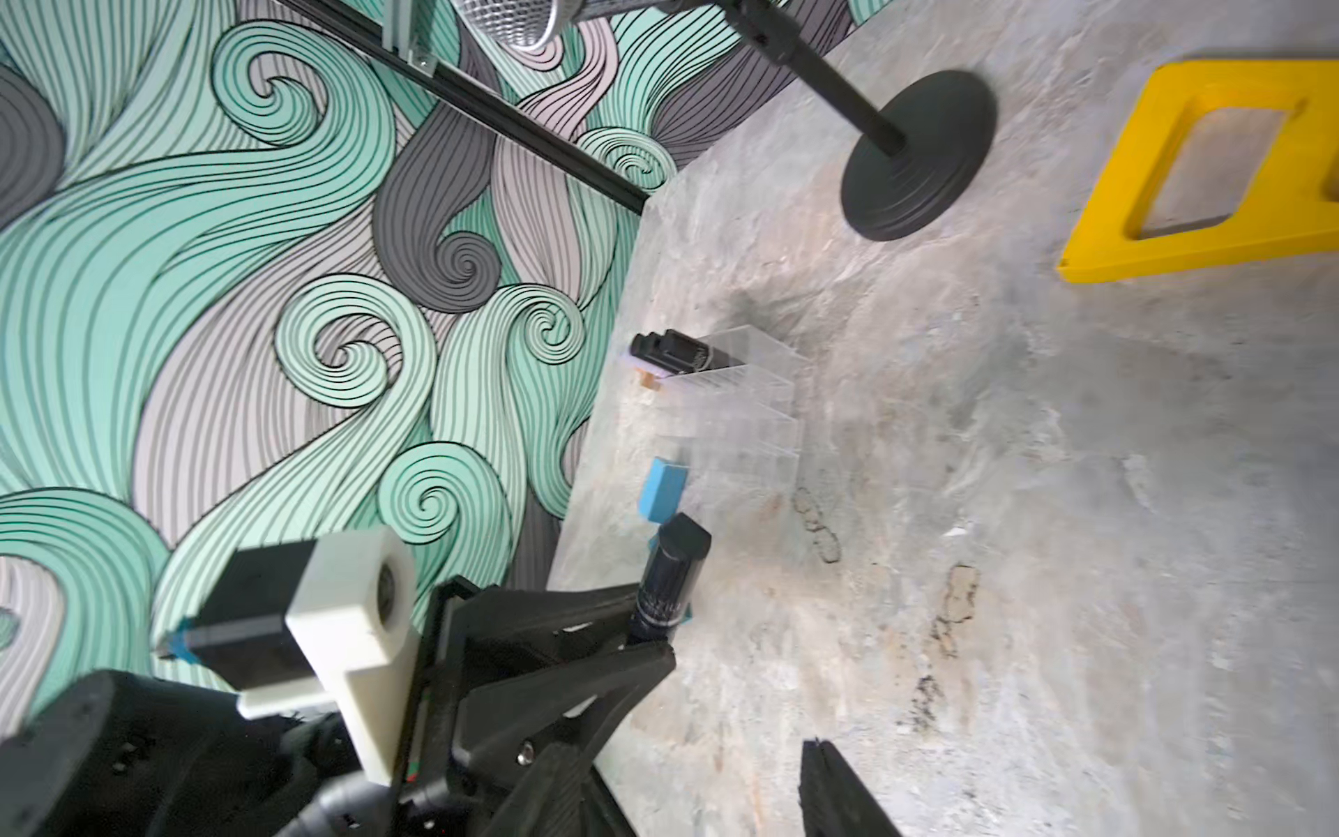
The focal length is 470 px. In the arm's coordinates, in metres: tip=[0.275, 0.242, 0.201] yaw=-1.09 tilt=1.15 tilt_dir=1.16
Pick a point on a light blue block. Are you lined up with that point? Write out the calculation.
Light blue block: at (667, 478)
Where the gripper would land, going straight down: (1064, 633)
Error right in the picture ≈ -0.270 m
Error up in the picture ≈ 0.105 m
Picture right, in the arm's axes = (cos(yaw), sin(yaw)) = (cos(-1.09), sin(-1.09)) = (0.462, -0.887)
Picture up, in the arm's axes = (-sin(yaw), cos(yaw)) = (0.887, 0.462)
Move = error right × picture right + error up × picture up = -0.270 × (0.462, -0.887) + 0.105 × (0.887, 0.462) = (-0.032, 0.288) m
Goal = tip + move = (0.275, 0.242) + (-0.032, 0.288) = (0.243, 0.530) m
Distance to move = √((-0.032)² + 0.288²) = 0.290 m
Lined up (within 0.02 m)? 0.290 ≥ 0.02, so no
